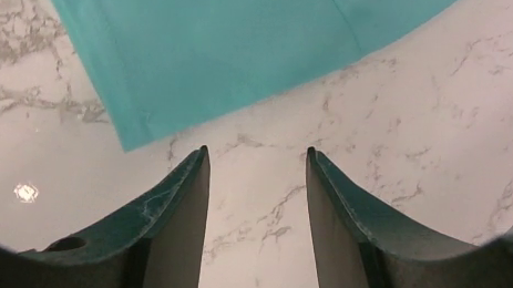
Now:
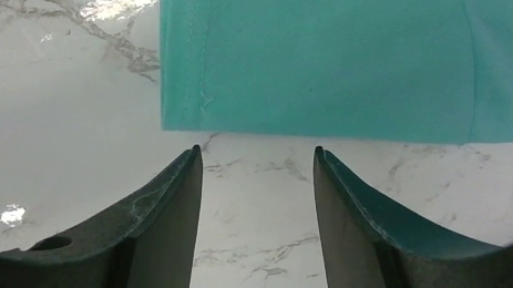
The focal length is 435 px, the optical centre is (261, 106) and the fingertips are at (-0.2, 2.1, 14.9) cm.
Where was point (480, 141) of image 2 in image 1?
[372, 50]
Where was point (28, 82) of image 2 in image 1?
[16, 166]
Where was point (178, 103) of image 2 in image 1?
[127, 127]
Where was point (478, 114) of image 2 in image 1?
[355, 31]
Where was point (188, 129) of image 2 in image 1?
[145, 143]
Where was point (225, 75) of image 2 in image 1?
[153, 91]
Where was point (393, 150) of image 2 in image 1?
[317, 90]
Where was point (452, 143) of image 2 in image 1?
[352, 62]
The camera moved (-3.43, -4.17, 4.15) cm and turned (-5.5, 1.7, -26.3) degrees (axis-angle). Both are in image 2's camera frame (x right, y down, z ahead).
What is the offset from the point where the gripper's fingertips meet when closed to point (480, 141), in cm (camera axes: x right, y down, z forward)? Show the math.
In image 1: (372, 50)
Lens distortion: small
With the camera's turn undone = (372, 50) rotated by (5.5, -1.7, 26.3) degrees = (383, 62)
Parallax in x = 383 − 480 = -97 px
Pixels from centre = 383 − 261 = 122 px
Depth = (focal length × move right − pixels from centre × move ahead) / parallax = (435 × (-3.43) − 122 × 4.15) / (-97) = (-1492.05 − 506.3) / (-97) = -1998.35 / (-97) = 20.6 cm
Right of the camera = (x − centre x) × depth / focal length = (480 − 261) × 20.6 / 435 = 10.4 cm
Down from the camera = (y − centre y) × depth / focal length = (141 − 106) × 20.6 / 435 = 1.7 cm
Offset = (right, down, depth) − fingertips = (10.4, 1.7, 20.6) − (-0.2, 2.1, 14.9) = (10.6, -0.4, 5.7) cm
Between the fingers? no
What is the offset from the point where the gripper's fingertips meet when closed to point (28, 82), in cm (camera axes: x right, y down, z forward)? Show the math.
In image 1: (16, 166)
Lens distortion: small
With the camera's turn undone = (16, 166) rotated by (5.5, -1.7, 26.3) degrees = (6, 6)
Parallax in y = 6 − 82 = -76 px
Pixels from centre = 6 − 106 = -100 px
Depth = (focal length × move down − pixels from centre × move ahead) / parallax = (435 × (-4.17) − (-100) × 4.15) / (-76) = (-1813.95 − (-415)) / (-76) = -1398.95 / (-76) = 18.4 cm
Right of the camera = (x − centre x) × depth / focal length = (28 − 261) × 18.4 / 435 = -9.9 cm
Down from the camera = (y − centre y) × depth / focal length = (82 − 106) × 18.4 / 435 = -1.0 cm
Offset = (right, down, depth) − fingertips = (-9.9, -1.0, 18.4) − (-0.2, 2.1, 14.9) = (-9.7, -3.1, 3.5) cm
Between the fingers? no
